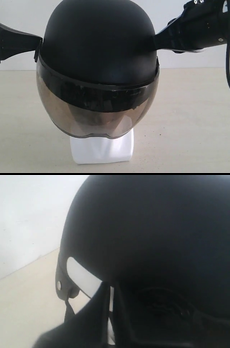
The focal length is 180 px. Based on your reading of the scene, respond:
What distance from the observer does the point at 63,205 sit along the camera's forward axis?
2.185ft

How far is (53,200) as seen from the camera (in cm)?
62.8

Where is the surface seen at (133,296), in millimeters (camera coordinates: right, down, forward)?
(10, 23, 94)

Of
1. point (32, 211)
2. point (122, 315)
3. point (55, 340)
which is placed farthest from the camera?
point (32, 211)

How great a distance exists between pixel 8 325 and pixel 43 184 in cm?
42.7

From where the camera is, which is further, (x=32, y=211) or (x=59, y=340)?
(x=32, y=211)

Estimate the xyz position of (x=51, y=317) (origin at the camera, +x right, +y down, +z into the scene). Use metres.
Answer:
(-0.172, 0.174, 0.485)

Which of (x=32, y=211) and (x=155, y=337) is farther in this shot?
(x=32, y=211)

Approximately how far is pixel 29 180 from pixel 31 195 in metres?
0.045

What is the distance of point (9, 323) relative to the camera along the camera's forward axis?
18.51 inches

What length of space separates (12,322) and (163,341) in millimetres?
529

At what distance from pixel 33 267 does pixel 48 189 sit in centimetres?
27.8

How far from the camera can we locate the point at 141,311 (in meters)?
0.080

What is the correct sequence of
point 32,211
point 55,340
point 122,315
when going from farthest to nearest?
point 32,211 → point 122,315 → point 55,340

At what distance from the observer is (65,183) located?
0.630 meters

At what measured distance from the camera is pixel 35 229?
634 mm

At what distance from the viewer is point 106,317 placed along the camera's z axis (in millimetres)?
74

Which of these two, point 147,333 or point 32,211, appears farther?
point 32,211

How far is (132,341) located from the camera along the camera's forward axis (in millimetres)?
52

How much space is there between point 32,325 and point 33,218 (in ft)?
1.128

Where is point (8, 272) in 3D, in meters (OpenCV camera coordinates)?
(-0.374, 0.066, 0.632)

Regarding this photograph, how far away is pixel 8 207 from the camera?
540 mm

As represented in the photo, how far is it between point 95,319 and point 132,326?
0.049 feet
